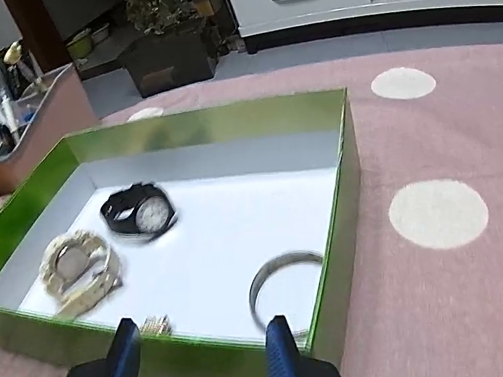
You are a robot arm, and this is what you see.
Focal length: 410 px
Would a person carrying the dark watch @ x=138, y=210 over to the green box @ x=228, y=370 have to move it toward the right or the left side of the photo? right
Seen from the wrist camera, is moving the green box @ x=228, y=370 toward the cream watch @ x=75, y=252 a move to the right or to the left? left
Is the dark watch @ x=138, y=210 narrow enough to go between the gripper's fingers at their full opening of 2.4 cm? no
